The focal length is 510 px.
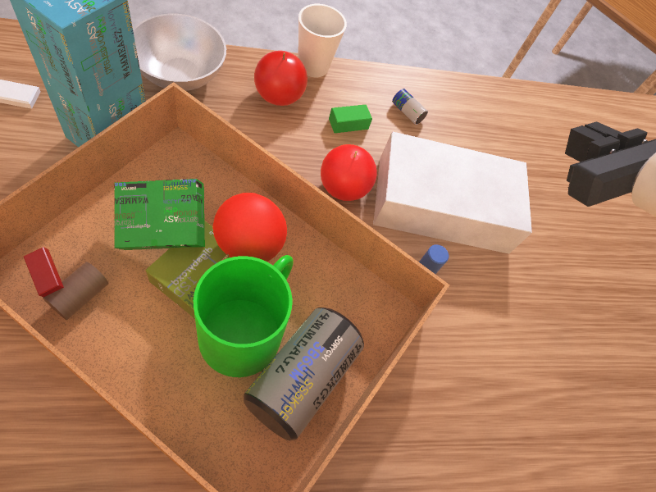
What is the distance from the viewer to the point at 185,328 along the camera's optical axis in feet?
1.782

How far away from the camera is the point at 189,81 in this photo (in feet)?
2.130

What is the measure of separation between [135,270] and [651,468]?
24.35 inches

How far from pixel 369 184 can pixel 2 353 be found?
0.433m

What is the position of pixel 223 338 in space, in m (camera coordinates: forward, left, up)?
(0.542, 0.112, -0.099)

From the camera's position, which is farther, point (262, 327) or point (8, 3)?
point (8, 3)

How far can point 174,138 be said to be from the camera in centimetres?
65.6

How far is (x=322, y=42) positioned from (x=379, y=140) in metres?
0.154

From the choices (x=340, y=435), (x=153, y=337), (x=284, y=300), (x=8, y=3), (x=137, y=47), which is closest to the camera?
(x=340, y=435)

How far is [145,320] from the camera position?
1.770 feet

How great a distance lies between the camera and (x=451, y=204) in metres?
0.618

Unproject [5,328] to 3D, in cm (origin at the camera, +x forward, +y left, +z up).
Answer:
(51.3, 32.6, -8.3)

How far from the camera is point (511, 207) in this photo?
0.633 m

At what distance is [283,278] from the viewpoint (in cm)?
47.4

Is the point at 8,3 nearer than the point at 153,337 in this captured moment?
No

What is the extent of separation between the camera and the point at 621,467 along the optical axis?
56.3 centimetres

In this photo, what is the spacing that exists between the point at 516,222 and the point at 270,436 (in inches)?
15.01
